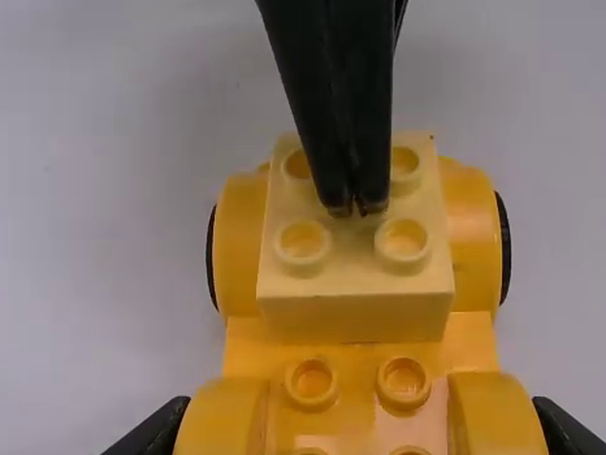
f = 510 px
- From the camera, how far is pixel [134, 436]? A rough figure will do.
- 8 centimeters
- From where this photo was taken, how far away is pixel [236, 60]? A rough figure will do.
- 18 centimeters
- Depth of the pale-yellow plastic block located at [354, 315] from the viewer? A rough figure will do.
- 9 centimeters
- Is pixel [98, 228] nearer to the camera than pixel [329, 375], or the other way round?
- Pixel [329, 375]
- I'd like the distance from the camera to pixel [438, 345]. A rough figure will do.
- 9 centimeters
